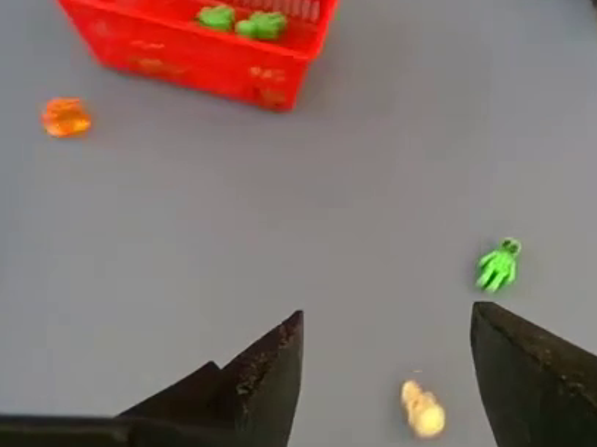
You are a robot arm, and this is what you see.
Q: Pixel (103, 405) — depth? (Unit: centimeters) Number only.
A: 20.6
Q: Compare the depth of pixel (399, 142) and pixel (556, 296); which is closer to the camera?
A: pixel (556, 296)
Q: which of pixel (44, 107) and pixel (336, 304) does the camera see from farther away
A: pixel (44, 107)
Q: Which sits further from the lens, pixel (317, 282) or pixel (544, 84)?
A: pixel (544, 84)
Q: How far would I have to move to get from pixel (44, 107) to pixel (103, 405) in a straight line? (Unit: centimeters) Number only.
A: 17.9
